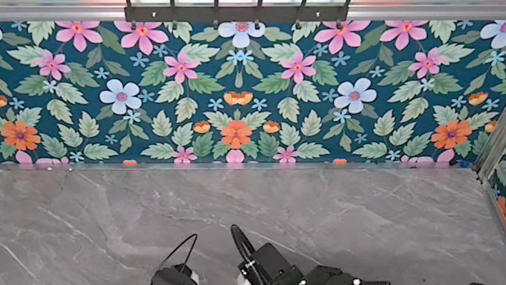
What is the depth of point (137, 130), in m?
1.192
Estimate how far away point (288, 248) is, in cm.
108.7
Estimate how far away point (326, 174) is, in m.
1.223
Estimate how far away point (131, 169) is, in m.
1.253
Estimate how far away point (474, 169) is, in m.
1.246
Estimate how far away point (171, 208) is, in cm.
116.1
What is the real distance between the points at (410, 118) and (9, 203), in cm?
91.8
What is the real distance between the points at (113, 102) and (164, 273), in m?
0.538
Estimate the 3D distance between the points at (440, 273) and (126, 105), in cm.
74.4
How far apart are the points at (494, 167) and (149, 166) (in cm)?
81.8
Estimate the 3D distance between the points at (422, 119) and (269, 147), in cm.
34.6
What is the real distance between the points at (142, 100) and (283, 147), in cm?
34.6
